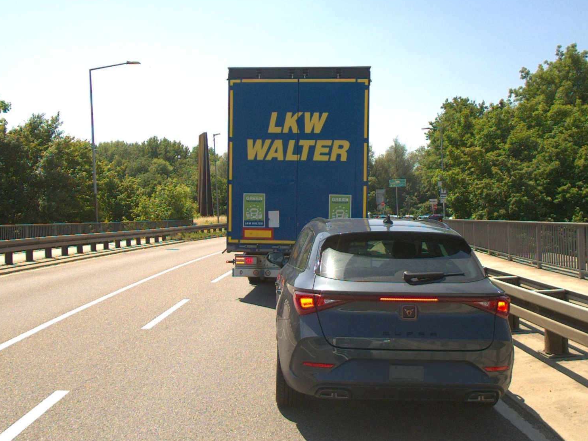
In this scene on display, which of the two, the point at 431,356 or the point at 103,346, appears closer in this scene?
the point at 431,356

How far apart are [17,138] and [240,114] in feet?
71.1

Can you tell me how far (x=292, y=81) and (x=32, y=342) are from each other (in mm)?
6352

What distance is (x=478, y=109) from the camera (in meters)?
68.9

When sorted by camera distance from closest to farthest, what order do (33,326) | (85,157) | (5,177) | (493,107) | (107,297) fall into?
(33,326), (107,297), (5,177), (85,157), (493,107)

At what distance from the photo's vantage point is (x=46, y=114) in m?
34.5

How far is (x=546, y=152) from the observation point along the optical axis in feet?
150

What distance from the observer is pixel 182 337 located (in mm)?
7775

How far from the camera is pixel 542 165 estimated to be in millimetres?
44691

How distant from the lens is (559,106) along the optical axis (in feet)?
163

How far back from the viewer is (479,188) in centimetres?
4414

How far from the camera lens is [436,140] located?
6085cm

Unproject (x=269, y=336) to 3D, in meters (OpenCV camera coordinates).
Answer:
(-0.31, 1.39, 8.05)

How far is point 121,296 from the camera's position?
11.6 metres

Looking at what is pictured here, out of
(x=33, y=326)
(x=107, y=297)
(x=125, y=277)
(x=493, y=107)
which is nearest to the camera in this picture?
(x=33, y=326)

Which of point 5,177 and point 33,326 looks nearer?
point 33,326

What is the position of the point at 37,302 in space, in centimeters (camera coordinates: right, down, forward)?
(-439, 133, 1080)

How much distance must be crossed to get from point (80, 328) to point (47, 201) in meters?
23.9

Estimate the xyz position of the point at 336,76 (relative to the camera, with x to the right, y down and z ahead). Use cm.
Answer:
(75, -246, 1150)

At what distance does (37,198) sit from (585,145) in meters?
36.2

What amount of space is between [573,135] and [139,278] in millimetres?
48118

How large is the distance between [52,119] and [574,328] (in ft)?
115
